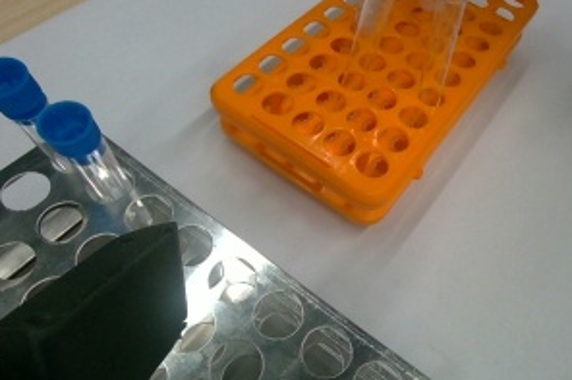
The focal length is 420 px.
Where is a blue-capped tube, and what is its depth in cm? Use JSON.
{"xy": [66, 126], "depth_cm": 13.7}
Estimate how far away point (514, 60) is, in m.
0.359
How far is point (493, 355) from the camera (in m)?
0.237
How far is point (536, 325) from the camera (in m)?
0.249
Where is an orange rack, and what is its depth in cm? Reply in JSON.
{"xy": [348, 134], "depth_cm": 24.0}
